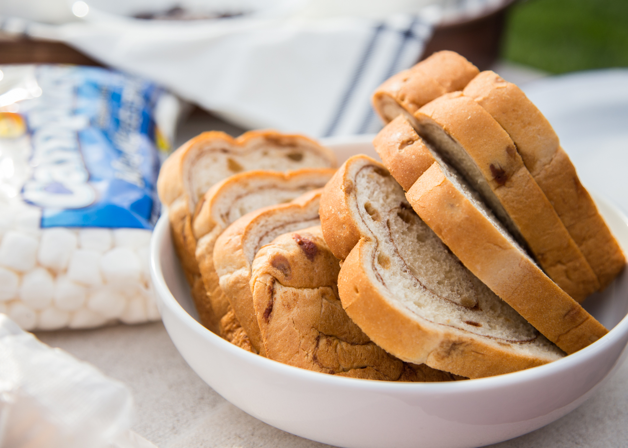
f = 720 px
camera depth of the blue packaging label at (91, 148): 402 mm
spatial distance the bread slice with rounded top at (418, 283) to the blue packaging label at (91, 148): 213 mm
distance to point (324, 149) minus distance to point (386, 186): 67 mm
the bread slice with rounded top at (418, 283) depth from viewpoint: 284 mm
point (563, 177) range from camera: 299 mm
